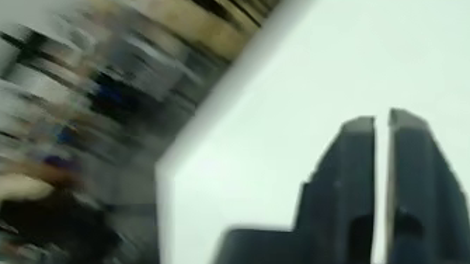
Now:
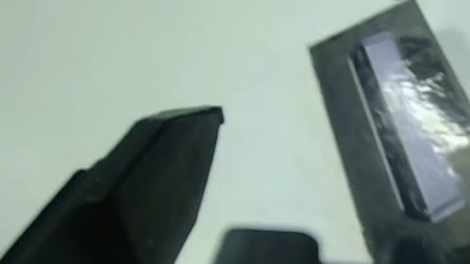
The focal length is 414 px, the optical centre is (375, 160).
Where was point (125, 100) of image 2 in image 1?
[452, 71]
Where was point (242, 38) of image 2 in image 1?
out of view
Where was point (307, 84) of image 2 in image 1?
out of view
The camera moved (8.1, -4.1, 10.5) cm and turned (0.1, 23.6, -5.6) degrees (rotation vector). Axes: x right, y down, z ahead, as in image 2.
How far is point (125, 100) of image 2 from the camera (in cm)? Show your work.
Match in image 1: (452, 71)
Lens distortion: small
Corrected for the turn = (452, 71) rotated by (-0.1, -23.6, 5.6) degrees = (288, 71)
Disparity in x = 288 - 125 = 163 px
Pixels from centre = 288 - 375 = -87 px
Depth = (focal length * move right - pixels from centre * move ahead) / disparity = (414 * 8.1 - (-87) * 10.5) / 163 = (3353.4 - (-913.5)) / 163 = 4266.9 / 163 = 26.2 cm
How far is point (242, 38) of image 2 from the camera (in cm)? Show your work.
Match in image 1: out of view, so can't triangulate
Estimated depth ≈ 25.2 cm
